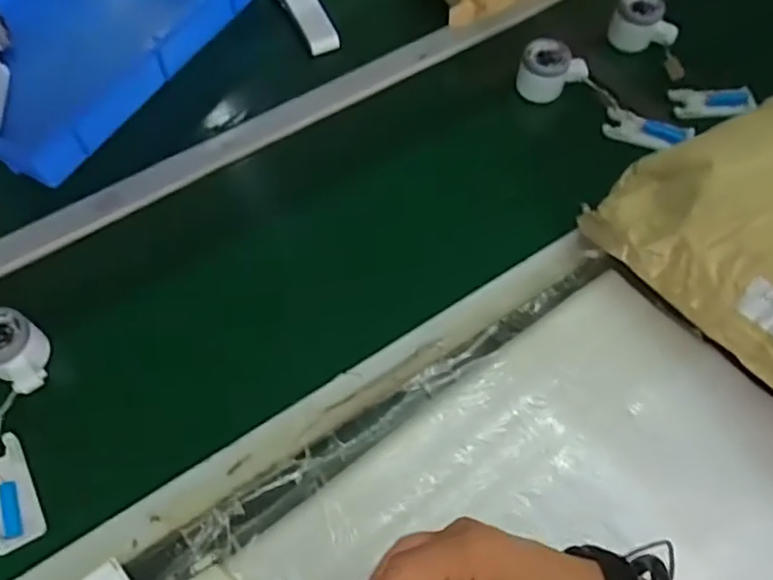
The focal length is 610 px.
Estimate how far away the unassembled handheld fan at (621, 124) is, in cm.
73.9
